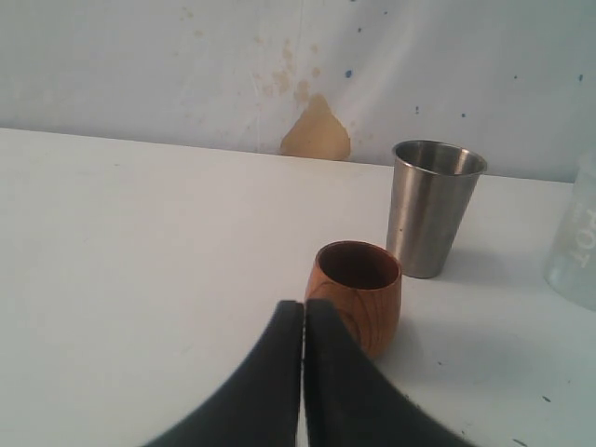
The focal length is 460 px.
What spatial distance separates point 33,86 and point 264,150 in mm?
368

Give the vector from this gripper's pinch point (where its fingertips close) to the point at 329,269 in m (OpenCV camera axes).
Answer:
(0.025, 0.023, 0.255)

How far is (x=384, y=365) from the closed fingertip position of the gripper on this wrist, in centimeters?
27.2

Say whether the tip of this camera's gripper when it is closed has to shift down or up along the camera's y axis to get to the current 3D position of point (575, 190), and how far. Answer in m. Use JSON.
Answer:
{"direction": "up", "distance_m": 0.044}

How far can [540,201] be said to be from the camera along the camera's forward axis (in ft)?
2.238

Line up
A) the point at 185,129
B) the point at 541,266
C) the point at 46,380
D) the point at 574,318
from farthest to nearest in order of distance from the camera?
the point at 185,129, the point at 541,266, the point at 574,318, the point at 46,380

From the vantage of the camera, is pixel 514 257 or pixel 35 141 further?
pixel 35 141

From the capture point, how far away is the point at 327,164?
737mm

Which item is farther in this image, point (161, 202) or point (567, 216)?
point (161, 202)

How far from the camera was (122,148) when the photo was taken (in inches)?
28.11

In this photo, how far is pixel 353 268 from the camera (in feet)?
1.260

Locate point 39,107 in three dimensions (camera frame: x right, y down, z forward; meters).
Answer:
(-0.406, -0.151, 0.732)

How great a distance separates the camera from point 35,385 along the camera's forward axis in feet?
1.053

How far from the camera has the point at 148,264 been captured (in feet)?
1.496

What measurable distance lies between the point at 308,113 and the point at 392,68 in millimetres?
143

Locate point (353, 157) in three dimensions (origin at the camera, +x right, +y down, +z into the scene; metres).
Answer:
(0.095, -0.076, 0.768)

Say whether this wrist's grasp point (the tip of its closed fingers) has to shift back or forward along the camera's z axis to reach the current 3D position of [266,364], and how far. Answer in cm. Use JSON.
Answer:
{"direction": "back", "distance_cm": 3.7}

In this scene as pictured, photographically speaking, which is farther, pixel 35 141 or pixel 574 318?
pixel 35 141

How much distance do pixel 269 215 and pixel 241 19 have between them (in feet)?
0.979

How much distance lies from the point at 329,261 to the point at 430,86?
44.1 cm

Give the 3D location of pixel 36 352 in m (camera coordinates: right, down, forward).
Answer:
(-0.194, 0.112, 0.347)

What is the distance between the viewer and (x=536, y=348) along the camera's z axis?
0.397m

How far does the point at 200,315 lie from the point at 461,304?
0.245m

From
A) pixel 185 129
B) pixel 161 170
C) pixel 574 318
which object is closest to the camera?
pixel 574 318

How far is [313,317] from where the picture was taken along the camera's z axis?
4.08 inches

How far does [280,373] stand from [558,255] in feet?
1.575

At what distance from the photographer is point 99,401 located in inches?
12.38
